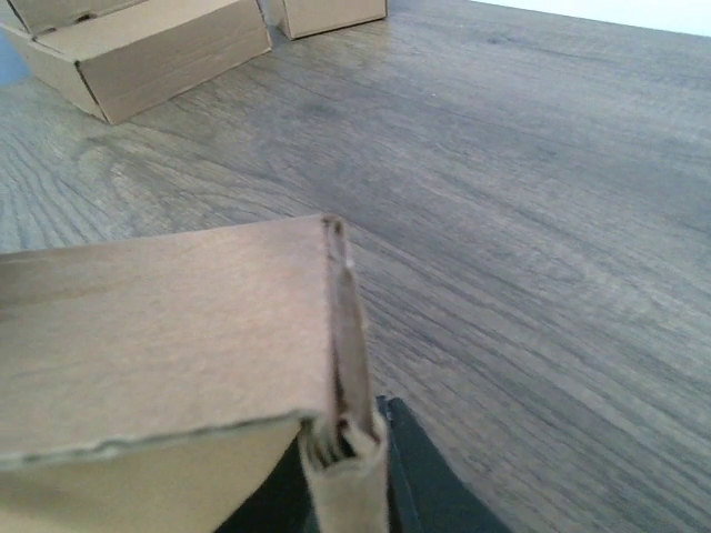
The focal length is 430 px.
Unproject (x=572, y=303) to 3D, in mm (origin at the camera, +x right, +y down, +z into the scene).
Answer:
(99, 17, 195)

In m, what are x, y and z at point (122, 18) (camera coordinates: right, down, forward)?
(-0.212, -0.229, 0.395)

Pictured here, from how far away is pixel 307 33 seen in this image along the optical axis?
1.501 feet

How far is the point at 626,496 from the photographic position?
141mm

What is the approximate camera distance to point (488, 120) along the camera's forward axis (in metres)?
0.310

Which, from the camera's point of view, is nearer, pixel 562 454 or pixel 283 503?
pixel 283 503

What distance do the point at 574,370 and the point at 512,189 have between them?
120 millimetres

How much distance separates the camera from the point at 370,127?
320mm

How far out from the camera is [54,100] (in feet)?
1.358

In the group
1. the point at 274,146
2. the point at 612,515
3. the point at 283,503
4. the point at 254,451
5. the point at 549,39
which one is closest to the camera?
the point at 283,503

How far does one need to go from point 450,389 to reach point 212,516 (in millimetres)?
97

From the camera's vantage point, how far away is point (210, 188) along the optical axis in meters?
0.286

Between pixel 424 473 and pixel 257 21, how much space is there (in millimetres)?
462

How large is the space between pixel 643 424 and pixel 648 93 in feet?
0.878

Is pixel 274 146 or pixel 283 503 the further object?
pixel 274 146

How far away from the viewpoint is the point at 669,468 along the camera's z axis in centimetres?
14.6

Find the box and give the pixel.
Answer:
(347,333)

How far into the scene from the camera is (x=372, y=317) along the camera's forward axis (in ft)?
0.660
